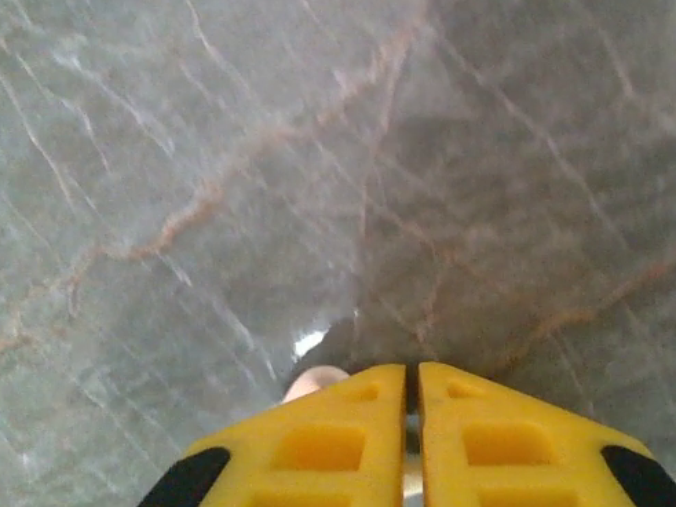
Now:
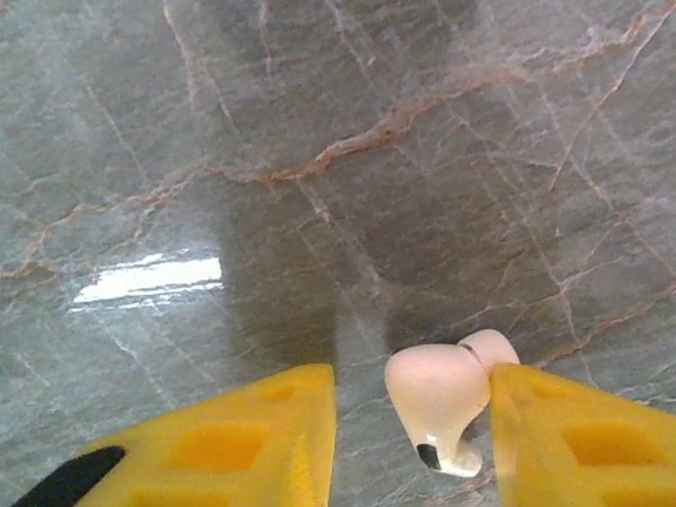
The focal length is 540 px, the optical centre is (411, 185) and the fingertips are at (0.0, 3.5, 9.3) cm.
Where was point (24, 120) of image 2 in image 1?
out of view
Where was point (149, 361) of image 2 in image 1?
[112, 410]
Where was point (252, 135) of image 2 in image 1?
[113, 220]
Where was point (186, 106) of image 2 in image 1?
[67, 205]
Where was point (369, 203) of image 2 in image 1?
[215, 265]
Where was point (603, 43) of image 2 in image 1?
[354, 84]
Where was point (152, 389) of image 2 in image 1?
[121, 433]
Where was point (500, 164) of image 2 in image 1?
[307, 218]
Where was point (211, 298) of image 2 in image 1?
[134, 356]
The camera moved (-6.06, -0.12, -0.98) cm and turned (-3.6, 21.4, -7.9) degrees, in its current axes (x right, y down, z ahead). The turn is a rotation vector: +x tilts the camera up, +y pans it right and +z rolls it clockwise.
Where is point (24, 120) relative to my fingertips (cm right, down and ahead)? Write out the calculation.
In image 1: out of view, so can't triangulate
Estimated depth ≈ 7.6 cm
Right of the camera = (x - centre x) * depth / focal length = (24 - 411) * 7.6 / 540 = -5.4 cm
Down from the camera = (y - centre y) * depth / focal length = (120 - 185) * 7.6 / 540 = -0.9 cm
Offset = (right, down, depth) - fingertips = (-5.4, -0.9, 7.6) - (0.0, 3.5, 9.3) = (-5.4, -4.4, -1.7) cm
Between the fingers? no
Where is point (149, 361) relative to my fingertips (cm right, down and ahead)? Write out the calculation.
In image 1: (112, 410)
Lens distortion: small
With the camera's turn undone = (112, 410) rotated by (3.6, -21.4, 7.9) degrees = (-267, 373)
Shift in x = -267 - 149 = -416 px
Pixels from centre = -267 - 411 = -678 px
Depth = (focal length * move right - pixels from centre * move ahead) / shift = (540 * (-6.06) - (-678) * (-0.98)) / (-416) = (-3272.4 - 664.44) / (-416) = -3936.84 / (-416) = 9.5 cm
Right of the camera = (x - centre x) * depth / focal length = (149 - 411) * 9.5 / 540 = -4.6 cm
Down from the camera = (y - centre y) * depth / focal length = (361 - 185) * 9.5 / 540 = 3.1 cm
Offset = (right, down, depth) - fingertips = (-4.6, 3.1, 9.5) - (0.0, 3.5, 9.3) = (-4.6, -0.4, 0.2) cm
Between the fingers? maybe
